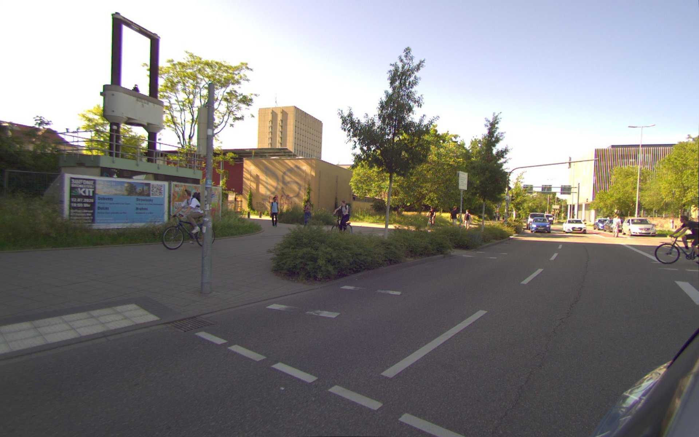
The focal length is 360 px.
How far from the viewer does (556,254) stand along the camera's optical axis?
14311mm

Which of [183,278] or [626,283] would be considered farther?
[626,283]

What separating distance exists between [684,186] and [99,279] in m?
85.3

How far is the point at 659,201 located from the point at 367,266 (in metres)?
94.2

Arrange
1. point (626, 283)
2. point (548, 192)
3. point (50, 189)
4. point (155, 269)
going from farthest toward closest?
point (548, 192), point (50, 189), point (626, 283), point (155, 269)

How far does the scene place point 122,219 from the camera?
42.7 feet

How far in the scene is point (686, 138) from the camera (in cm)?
7017

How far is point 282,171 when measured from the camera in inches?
1438

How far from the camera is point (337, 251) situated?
8.07 metres

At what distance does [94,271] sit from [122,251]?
2.37m

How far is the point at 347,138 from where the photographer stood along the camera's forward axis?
11042 millimetres

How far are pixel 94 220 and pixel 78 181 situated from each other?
134 cm

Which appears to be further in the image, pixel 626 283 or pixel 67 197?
pixel 67 197

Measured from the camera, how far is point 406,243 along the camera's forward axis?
11469mm

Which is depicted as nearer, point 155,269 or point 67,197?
point 155,269

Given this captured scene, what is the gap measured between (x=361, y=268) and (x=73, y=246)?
25.0ft

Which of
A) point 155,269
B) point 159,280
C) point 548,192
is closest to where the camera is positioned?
point 159,280

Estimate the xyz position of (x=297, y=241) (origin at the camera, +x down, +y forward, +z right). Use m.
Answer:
(0.62, 8.53, -1.12)

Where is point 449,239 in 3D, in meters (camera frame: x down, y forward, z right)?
(0.90, 13.26, 3.82)

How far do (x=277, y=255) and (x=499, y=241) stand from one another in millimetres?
15322

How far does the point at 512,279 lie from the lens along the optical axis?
27.6 ft

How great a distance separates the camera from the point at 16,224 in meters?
9.56

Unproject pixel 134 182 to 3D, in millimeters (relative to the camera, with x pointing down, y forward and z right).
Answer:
(-1130, 13317, -7766)
